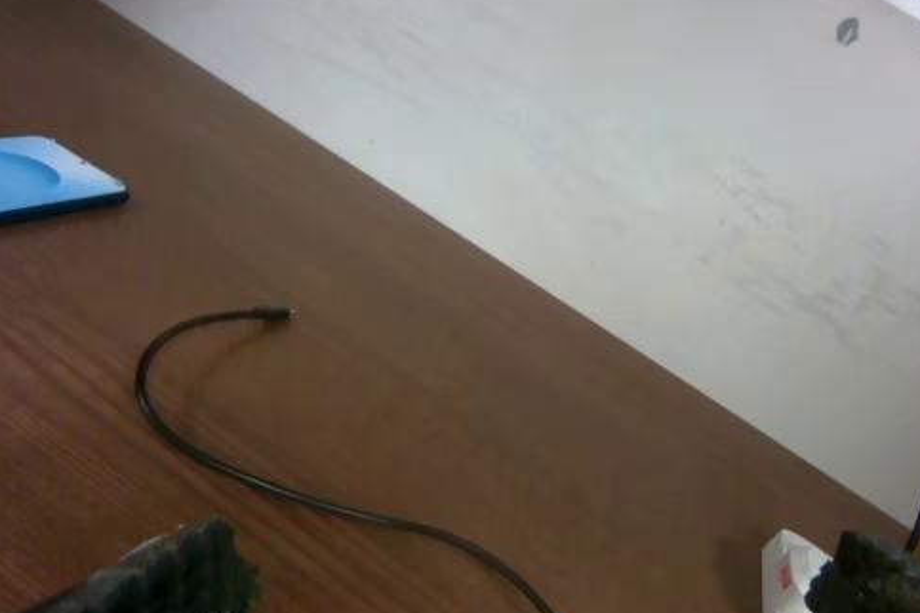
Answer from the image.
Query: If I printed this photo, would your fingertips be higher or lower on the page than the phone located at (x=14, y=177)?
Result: Lower.
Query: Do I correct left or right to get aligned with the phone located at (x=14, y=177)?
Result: Left.
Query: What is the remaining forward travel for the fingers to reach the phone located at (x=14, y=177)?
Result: About 29.3 centimetres.
